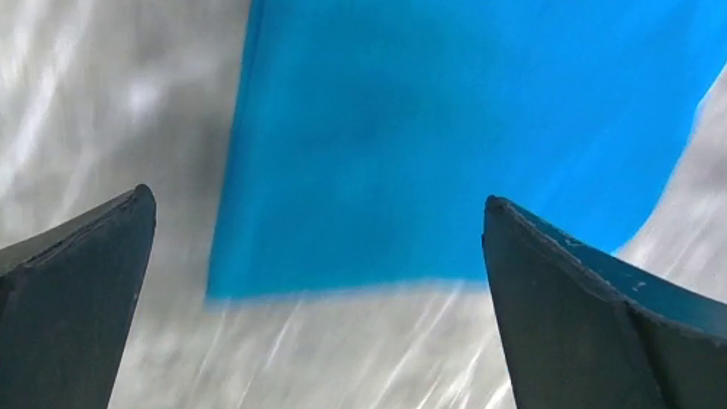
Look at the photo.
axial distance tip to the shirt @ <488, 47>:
99 mm
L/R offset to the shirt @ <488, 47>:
66 mm to the right
